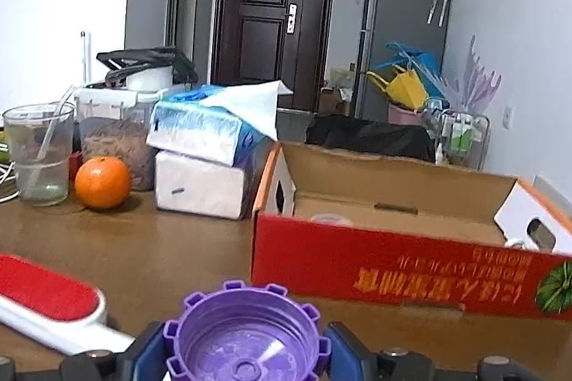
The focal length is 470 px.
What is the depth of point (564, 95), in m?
1.29
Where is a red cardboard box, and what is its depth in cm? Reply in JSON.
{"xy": [449, 210], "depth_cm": 57.8}
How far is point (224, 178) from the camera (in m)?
0.50
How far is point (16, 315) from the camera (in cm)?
29.7
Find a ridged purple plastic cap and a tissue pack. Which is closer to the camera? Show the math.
Ridged purple plastic cap: pixel (249, 352), depth: about 15.5 cm
Tissue pack: pixel (183, 126), depth: about 49.1 cm
Compare the depths: 15.5 < 49.1
Closer: ridged purple plastic cap
